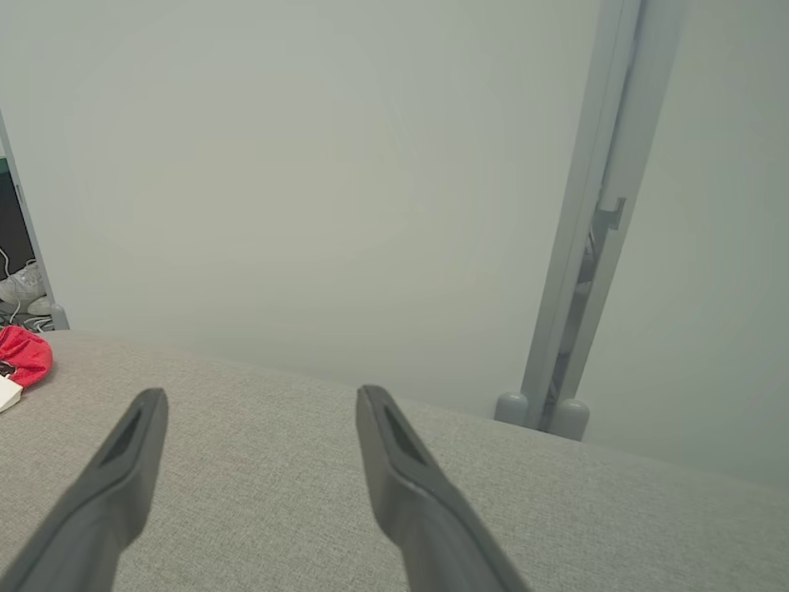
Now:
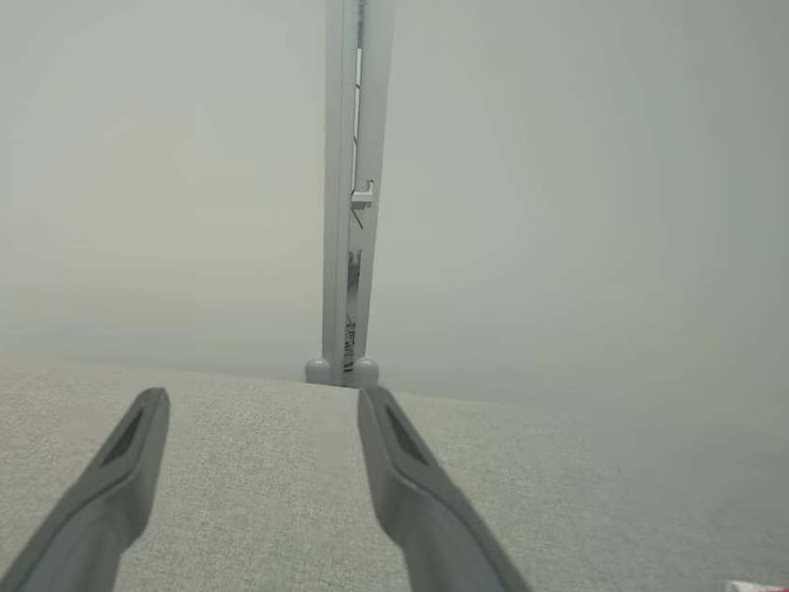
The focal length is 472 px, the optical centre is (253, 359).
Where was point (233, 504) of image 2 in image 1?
hidden
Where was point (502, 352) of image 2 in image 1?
[765, 418]
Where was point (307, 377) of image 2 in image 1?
[496, 411]
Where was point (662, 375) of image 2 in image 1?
out of view
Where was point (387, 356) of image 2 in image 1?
[600, 401]
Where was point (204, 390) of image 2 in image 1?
[419, 423]
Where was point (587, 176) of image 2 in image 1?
out of view
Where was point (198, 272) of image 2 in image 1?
[390, 285]
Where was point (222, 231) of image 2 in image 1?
[425, 244]
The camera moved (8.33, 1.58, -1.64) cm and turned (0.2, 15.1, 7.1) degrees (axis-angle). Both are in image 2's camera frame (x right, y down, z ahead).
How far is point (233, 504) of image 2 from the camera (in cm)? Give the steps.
Match in image 1: hidden, so can't triangulate
Estimated depth ≈ 29.5 cm
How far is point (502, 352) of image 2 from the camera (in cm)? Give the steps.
Match in image 1: (765, 418)
Lens distortion: too large to triangulate
Estimated depth ≈ 66.6 cm
